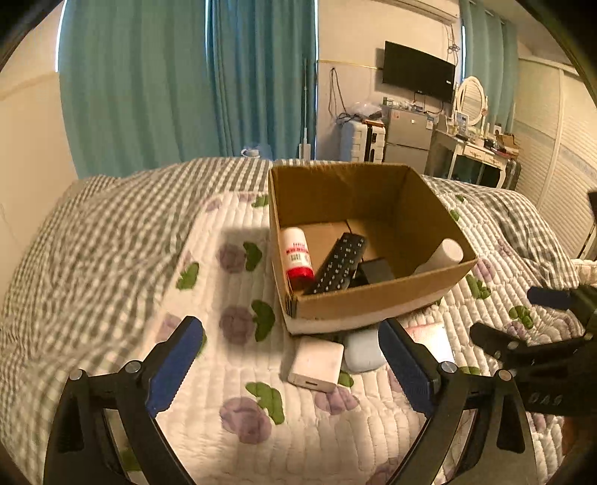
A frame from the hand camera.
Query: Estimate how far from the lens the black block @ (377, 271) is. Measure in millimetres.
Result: The camera is 268 millimetres from the black block @ (377, 271).
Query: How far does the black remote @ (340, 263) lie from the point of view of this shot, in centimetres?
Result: That's 29.8 centimetres.
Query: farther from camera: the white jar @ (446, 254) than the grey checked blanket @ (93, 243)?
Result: no
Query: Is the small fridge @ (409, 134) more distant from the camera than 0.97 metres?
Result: yes
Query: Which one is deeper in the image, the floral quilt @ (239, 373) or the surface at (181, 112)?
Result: The surface at (181, 112) sits farther back.
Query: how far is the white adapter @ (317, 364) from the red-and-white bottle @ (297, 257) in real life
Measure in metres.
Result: Around 0.131 metres.
